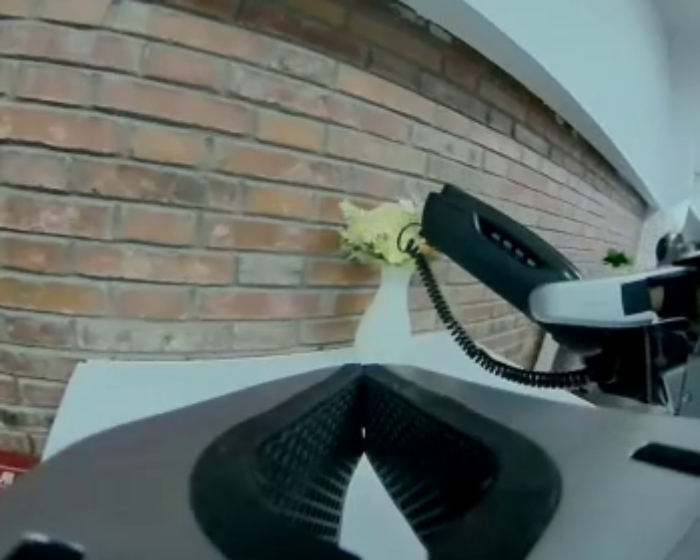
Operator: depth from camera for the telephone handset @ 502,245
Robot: 22.3 centimeters
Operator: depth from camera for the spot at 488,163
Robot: 67.8 centimeters
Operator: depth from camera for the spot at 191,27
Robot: 30.5 centimeters
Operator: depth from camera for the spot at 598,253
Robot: 133.4 centimeters
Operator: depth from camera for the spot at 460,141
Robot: 61.2 centimeters
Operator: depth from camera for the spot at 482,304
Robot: 82.6 centimeters
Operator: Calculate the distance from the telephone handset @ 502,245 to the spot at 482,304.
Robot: 66.1 centimeters
